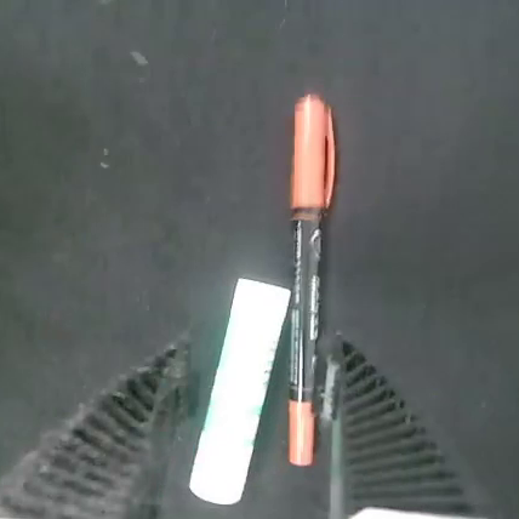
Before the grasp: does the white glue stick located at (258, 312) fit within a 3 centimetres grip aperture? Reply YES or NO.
YES.
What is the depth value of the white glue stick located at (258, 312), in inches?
8
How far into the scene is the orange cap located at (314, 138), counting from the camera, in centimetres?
21
